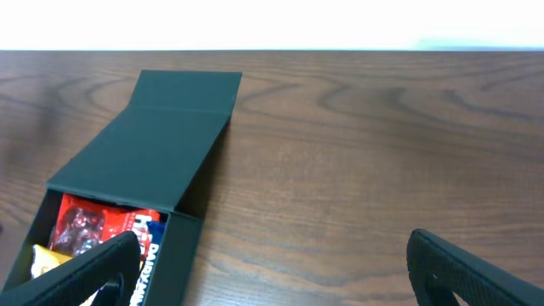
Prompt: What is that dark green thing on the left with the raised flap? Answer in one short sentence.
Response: It is an open box with its lid up.

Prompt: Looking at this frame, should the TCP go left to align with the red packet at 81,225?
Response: Yes.

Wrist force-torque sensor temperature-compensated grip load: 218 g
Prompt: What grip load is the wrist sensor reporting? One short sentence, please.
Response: The reported grip load is 218 g.

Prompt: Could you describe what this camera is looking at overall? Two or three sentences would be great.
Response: The camera looks across a brown wood-grain surface with a bright white area beyond it. On the left is a dark green box with its lid open, holding several colorful packets. Two dark gripper fingers reach in from the bottom edge.

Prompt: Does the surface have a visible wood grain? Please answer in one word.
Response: Yes

